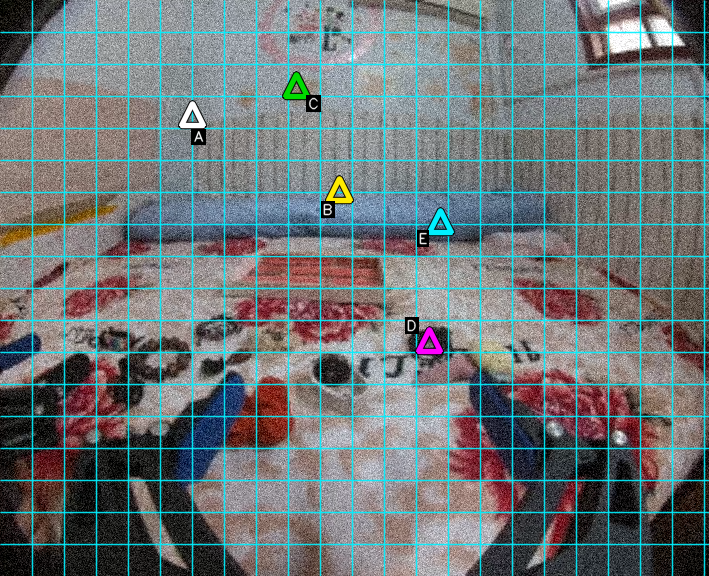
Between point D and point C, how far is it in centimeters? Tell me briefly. Close to 148 centimetres.
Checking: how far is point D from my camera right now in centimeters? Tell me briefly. 40 centimetres from the camera.
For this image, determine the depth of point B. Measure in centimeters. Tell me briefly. 141 centimetres.
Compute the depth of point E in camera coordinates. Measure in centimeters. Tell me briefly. Depth: 104 centimetres.
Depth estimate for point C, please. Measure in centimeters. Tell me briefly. About 116 centimetres.
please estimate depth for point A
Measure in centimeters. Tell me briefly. About 115 centimetres.
